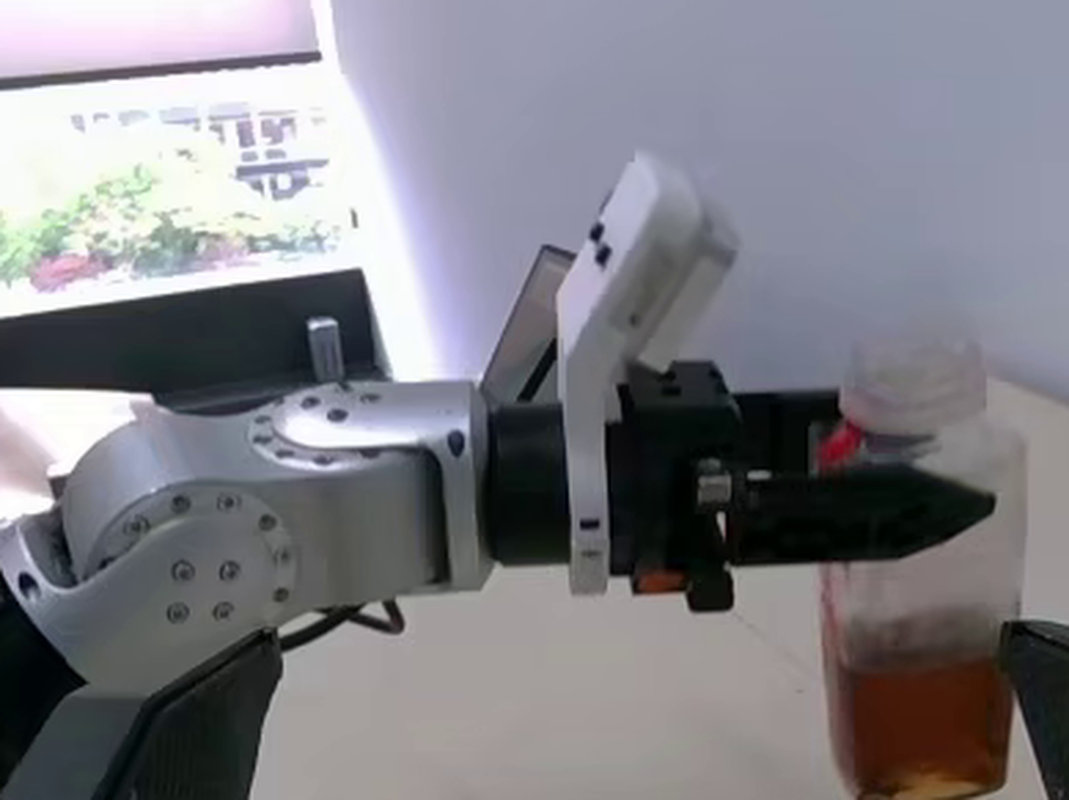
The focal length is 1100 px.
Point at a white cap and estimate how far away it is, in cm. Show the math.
Location: (880, 405)
Endpoints: (845, 386), (985, 386)
Span in the image = 985 - 845 = 140 px
Real span ≈ 3.7 cm
Distance from the camera = focal length × real span / span in the image = 1100 × 3.7 / 140 = 29.1 cm
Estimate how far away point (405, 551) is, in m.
0.30
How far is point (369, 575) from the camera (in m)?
0.30
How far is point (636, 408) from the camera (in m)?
0.29
